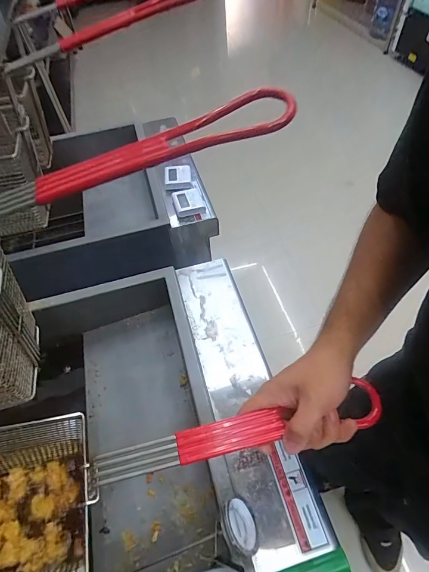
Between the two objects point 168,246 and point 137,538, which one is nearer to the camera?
point 137,538

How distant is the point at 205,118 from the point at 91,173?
3.81 inches

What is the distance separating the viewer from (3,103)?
0.546 metres

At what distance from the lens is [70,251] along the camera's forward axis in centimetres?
57.4

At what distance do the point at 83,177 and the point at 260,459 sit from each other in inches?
13.06

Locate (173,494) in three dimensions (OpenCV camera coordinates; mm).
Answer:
(-51, 258, 414)

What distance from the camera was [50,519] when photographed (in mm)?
434

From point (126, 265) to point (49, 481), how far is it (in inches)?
13.89

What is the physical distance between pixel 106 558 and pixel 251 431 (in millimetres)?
248

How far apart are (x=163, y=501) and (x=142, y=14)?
60.6 centimetres

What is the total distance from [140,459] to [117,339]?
0.882 feet

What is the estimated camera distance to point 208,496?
40.4cm

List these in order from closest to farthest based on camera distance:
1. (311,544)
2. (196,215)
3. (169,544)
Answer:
(311,544) → (169,544) → (196,215)

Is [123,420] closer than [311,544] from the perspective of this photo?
No

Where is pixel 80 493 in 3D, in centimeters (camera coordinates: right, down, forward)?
(-18.1, 27.9, 45.0)

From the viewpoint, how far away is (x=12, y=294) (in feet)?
1.297

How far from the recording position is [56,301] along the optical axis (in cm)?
50.5

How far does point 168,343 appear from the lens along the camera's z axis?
0.533 metres

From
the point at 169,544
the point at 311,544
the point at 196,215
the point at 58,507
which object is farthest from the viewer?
the point at 196,215

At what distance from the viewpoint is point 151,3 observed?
16.25 inches

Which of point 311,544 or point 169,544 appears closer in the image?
point 311,544

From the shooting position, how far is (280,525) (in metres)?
0.337

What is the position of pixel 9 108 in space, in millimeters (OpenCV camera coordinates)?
(-336, -292, 548)
